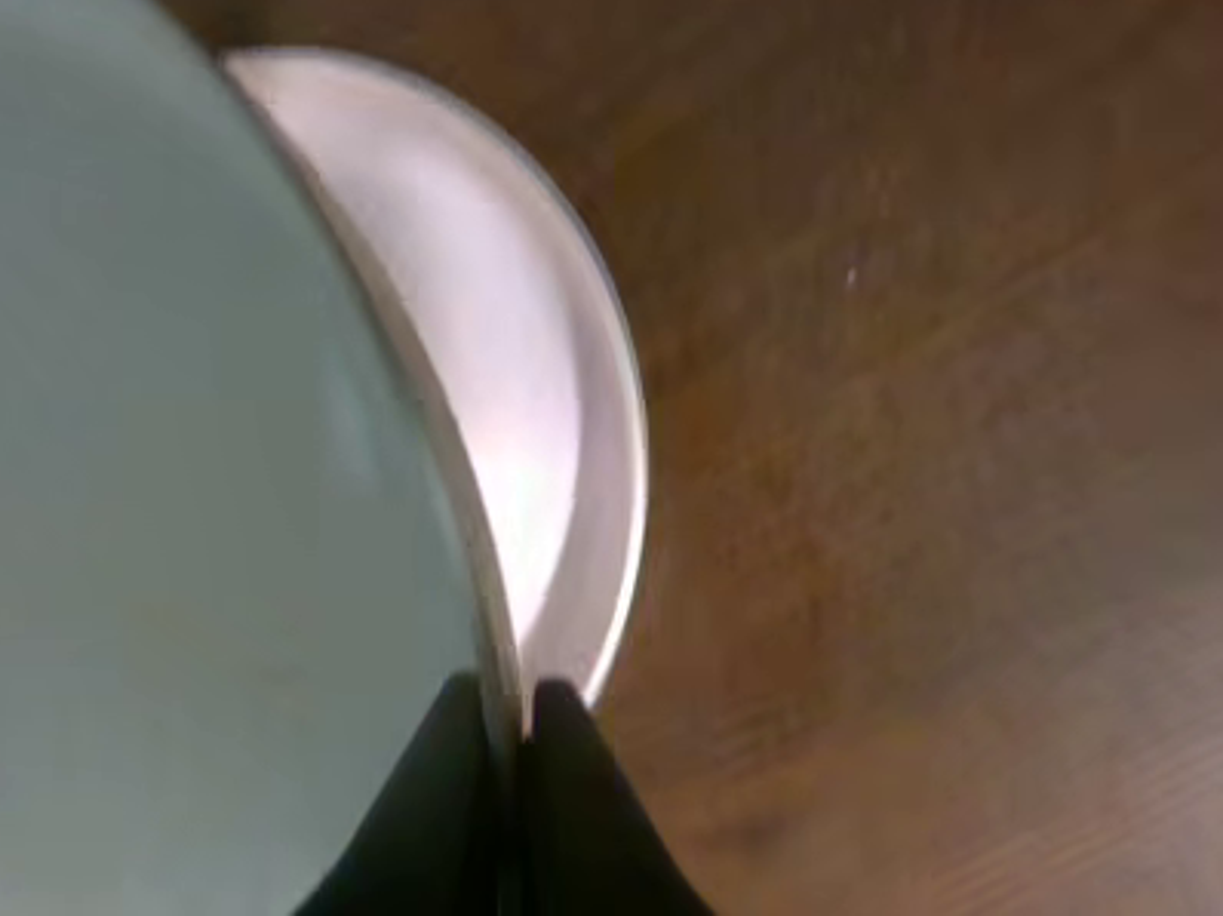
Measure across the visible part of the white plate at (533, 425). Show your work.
Physical span: about 13.2 cm
Edges: (367, 60), (623, 625)
Span in the image = sqrt((623 - 367)^2 + (625 - 60)^2) = 620 px
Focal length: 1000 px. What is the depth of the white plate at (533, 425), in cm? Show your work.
Distance = focal length * physical span / span in the image = 1000 * 13.2 / 620 = 21.3 cm
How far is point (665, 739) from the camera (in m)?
0.207
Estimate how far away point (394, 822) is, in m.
0.065
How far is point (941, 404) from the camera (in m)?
0.196
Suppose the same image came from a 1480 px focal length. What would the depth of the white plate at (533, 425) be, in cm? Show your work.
Distance = focal length * physical span / span in the image = 1480 * 13.2 / 620 = 31.5 cm
